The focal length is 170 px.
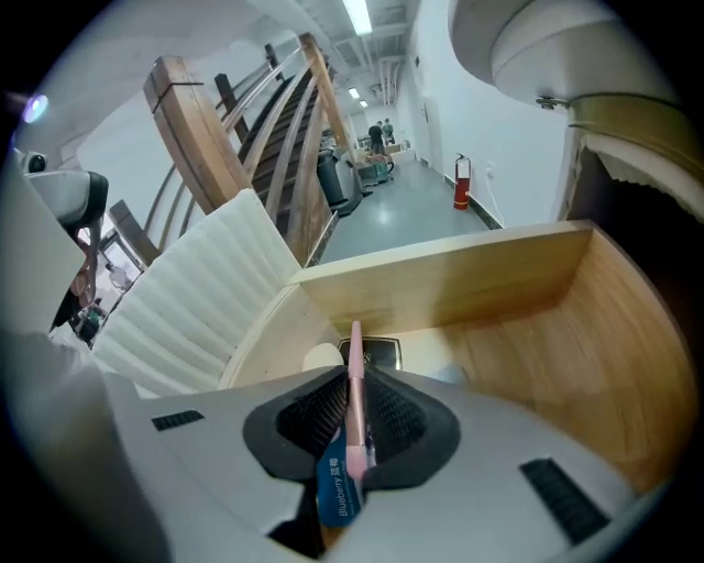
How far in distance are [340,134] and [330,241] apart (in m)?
1.570

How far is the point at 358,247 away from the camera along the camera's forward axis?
1.370 m

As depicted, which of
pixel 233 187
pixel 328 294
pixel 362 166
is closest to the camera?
pixel 328 294

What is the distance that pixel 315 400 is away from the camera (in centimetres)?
7.0

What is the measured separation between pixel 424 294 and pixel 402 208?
1842mm

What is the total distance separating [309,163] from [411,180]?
178.6 centimetres

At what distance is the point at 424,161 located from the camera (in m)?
3.009

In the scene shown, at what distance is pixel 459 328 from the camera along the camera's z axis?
0.149m

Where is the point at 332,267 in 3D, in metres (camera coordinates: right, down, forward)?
(-0.018, -0.012, 0.122)

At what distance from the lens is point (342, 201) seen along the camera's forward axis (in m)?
1.780

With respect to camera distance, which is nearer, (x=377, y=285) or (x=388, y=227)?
(x=377, y=285)

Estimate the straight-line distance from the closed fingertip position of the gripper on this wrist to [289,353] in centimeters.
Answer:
5.0

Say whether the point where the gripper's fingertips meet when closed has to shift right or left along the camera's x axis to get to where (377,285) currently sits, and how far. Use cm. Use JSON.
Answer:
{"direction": "right", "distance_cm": 2.2}

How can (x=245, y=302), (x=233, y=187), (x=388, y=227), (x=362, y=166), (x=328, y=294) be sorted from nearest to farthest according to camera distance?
(x=245, y=302), (x=328, y=294), (x=233, y=187), (x=388, y=227), (x=362, y=166)

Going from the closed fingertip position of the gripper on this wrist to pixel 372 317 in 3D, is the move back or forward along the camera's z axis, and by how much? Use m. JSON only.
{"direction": "forward", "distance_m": 0.041}

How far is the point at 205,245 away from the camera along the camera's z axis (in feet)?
0.248

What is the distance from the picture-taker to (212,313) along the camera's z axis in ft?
0.269

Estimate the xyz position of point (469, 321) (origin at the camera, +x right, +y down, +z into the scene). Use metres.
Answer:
(0.113, 0.038, 0.147)

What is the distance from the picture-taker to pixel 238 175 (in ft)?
1.562

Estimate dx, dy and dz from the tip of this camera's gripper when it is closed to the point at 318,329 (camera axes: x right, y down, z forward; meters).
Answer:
(-0.028, -0.012, 0.040)

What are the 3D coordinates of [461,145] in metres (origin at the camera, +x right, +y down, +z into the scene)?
(1.016, -1.349, 1.178)

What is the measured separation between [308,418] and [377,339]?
112 mm

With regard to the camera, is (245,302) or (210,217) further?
(245,302)

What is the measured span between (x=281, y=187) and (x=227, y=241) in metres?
0.960

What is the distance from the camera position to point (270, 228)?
11.1cm

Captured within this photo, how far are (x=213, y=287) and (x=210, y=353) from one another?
0.041 meters
